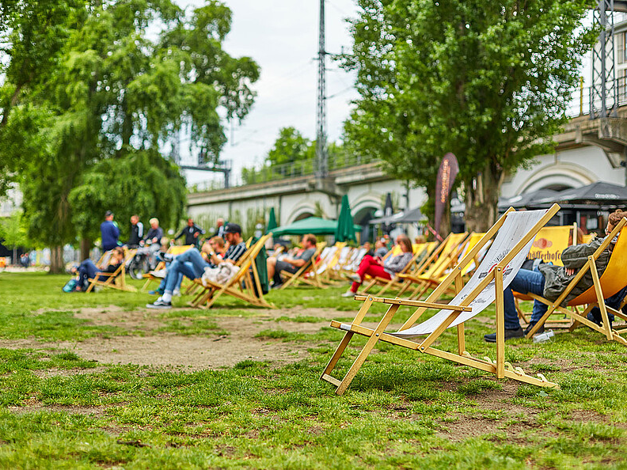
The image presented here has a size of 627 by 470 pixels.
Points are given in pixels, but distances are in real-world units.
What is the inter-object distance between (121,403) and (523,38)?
424 inches

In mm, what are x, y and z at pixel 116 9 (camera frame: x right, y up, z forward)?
(-6806, 7791, 22671)

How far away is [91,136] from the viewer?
21699mm

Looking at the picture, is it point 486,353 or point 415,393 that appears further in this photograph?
point 486,353

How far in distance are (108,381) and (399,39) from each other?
12473 mm

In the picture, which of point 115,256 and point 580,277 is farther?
point 115,256

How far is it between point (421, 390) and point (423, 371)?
0.55 metres

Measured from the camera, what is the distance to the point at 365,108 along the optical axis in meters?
17.4

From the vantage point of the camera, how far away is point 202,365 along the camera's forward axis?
177 inches

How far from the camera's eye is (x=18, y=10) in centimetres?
1417

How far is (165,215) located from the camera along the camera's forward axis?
22.3m

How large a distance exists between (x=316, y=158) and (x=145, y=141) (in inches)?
544

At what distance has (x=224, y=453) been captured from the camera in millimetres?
2455

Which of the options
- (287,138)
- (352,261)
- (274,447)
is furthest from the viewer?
(287,138)

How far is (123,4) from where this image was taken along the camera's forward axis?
22.8m

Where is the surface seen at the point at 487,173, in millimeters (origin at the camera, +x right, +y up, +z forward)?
(3591, 1268, 13580)

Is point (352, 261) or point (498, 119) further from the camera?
point (352, 261)

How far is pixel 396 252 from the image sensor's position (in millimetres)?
13485

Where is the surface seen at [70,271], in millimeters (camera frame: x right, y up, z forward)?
(-10422, -1543, 28043)

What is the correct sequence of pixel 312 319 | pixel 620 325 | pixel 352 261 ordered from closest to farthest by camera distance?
1. pixel 620 325
2. pixel 312 319
3. pixel 352 261

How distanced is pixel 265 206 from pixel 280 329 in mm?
33560

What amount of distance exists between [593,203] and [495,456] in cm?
1467

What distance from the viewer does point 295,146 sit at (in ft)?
172
